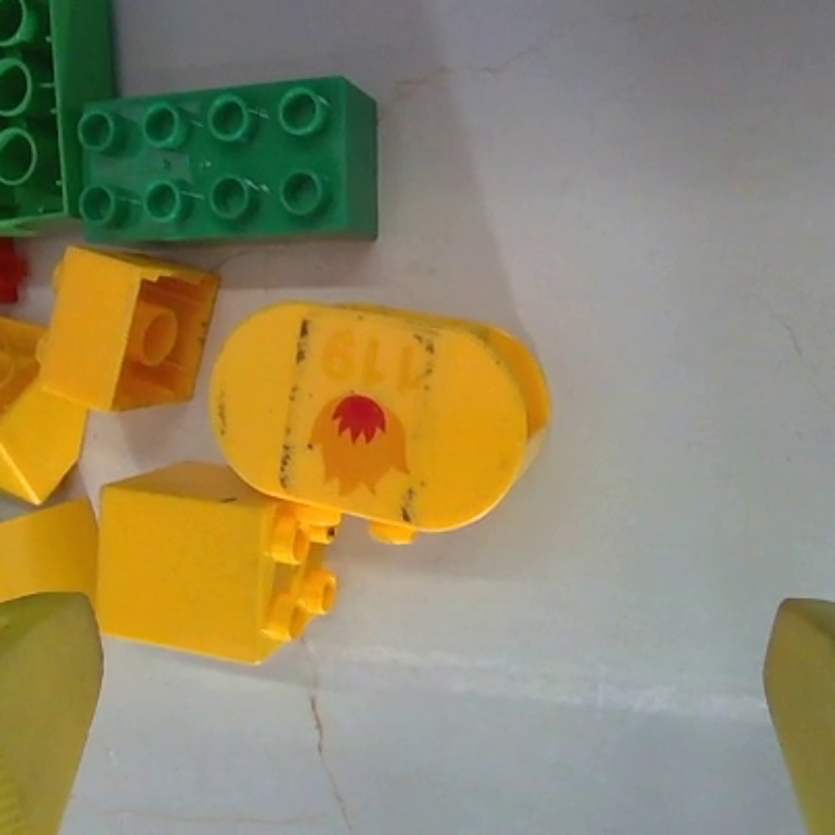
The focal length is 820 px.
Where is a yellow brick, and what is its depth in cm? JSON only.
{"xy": [212, 572], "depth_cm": 16.1}
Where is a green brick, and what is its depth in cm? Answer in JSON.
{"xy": [28, 48], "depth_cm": 18.5}
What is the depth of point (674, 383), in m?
0.17
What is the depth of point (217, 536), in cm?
16.0
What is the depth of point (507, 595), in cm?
17.6
